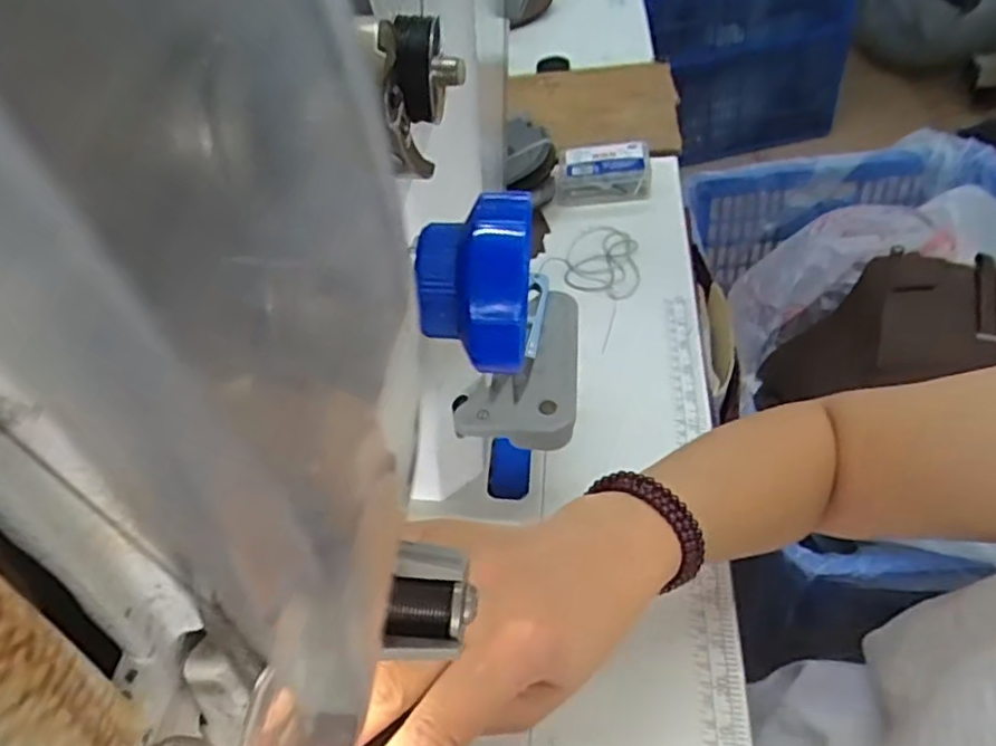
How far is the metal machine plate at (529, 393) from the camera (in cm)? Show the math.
Endpoints: (550, 290), (549, 451)
True span ≈ 9.9 cm
Apparent span = √((550 − 549)² + (451 − 290)²) = 161 px
Focal length ≈ 730 px
Depth = focal length × true span / apparent span = 730 × 9.9 / 161 = 44.9 cm
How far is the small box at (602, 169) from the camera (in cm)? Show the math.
Endpoints: (556, 178), (650, 169)
True span ≈ 9.1 cm
Apparent span = √((650 − 556)² + (178 − 169)²) = 94 px
Depth = focal length × true span / apparent span = 730 × 9.1 / 94 = 70.7 cm
